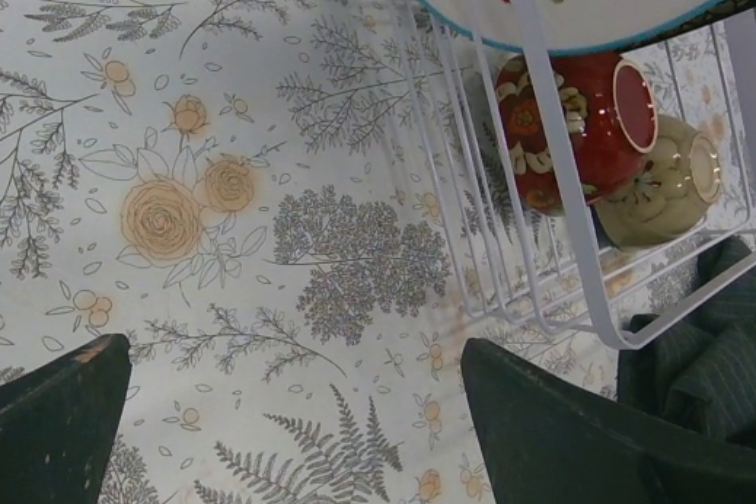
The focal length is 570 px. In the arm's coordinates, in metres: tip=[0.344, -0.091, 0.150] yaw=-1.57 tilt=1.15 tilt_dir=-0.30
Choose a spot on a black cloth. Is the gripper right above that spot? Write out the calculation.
Black cloth: pixel (705, 376)
Spot straight below the gripper: (138, 362)
Gap right in the picture ~ 0.411 m
Gap up in the picture ~ -0.003 m
Picture right, in the arm's axes = (cos(yaw), sin(yaw)) = (cos(-1.57), sin(-1.57)) = (0.001, -1.000)
Picture up, in the arm's axes = (-sin(yaw), cos(yaw)) = (1.000, 0.001)
Move = gap right * picture right + gap up * picture up = 0.411 * (0.001, -1.000) + (-0.003) * (1.000, 0.001) = (-0.003, -0.411) m
New position = tip + move = (0.344, -0.091) + (-0.003, -0.411) = (0.341, -0.502) m
Length of the move = sqrt((-0.003)**2 + (-0.411)**2) = 0.411 m
Lined up (within 0.02 m)? 0.411 >= 0.02, so no
